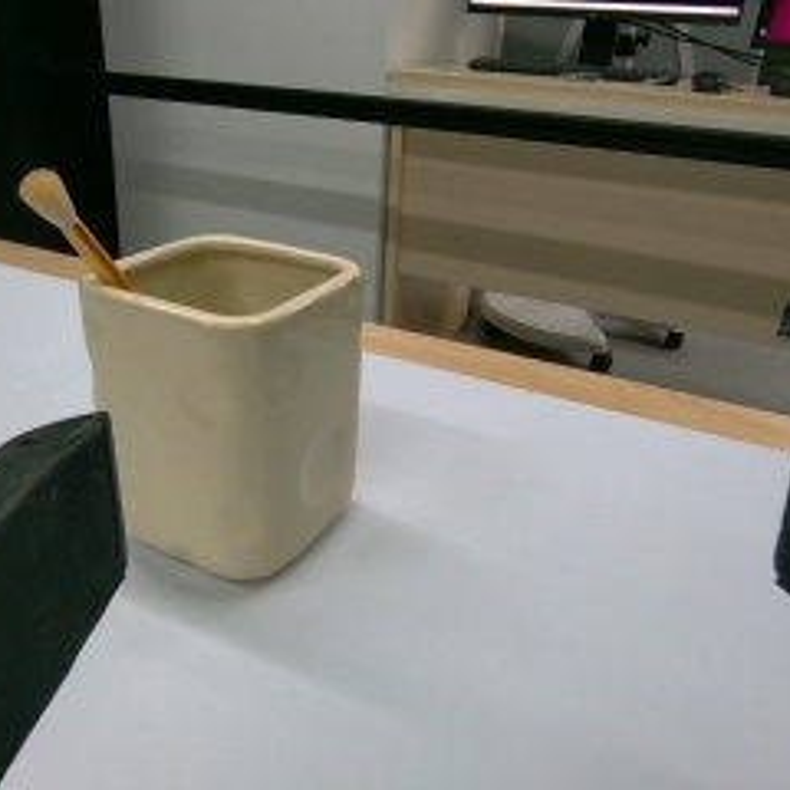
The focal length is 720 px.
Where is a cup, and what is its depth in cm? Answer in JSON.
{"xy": [225, 340], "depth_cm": 21.4}
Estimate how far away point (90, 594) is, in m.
0.09
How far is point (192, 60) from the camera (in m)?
1.53
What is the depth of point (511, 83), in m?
1.29
